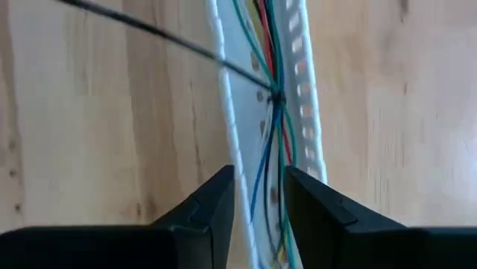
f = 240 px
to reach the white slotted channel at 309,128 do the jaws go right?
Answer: yes
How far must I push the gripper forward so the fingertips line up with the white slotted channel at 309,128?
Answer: Still 7.1 cm.
